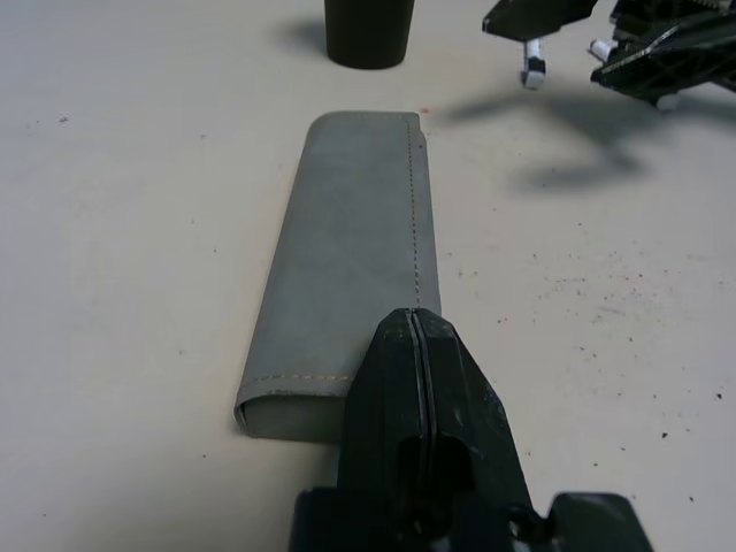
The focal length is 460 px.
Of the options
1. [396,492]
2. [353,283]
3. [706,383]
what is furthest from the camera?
[706,383]

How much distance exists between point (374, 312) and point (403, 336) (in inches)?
1.07

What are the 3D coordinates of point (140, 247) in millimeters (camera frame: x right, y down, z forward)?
(-94, -13, 186)

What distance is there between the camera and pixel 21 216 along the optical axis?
195 mm

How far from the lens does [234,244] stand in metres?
0.190

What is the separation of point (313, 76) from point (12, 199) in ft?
0.638

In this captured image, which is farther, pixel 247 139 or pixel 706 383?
pixel 247 139

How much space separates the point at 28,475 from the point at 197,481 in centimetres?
4.6

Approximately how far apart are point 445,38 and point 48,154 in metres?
0.306

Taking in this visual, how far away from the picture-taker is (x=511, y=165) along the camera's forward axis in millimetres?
245

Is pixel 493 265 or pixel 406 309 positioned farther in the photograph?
pixel 493 265

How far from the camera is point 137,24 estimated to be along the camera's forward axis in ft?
1.190

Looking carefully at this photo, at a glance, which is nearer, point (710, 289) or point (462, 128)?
point (710, 289)

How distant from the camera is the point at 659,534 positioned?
12.0cm

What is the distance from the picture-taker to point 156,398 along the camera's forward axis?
0.459 ft

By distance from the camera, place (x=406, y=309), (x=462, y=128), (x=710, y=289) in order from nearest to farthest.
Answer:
(x=406, y=309), (x=710, y=289), (x=462, y=128)

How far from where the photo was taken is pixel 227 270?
7.05 inches

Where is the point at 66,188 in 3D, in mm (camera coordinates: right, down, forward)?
(-142, -43, 211)

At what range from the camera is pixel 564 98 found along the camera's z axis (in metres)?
0.310

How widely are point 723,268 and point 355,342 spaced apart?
177 mm

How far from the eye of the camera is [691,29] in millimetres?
181

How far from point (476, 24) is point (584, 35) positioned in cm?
9.8

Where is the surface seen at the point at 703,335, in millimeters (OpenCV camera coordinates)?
(126, 21, 169)
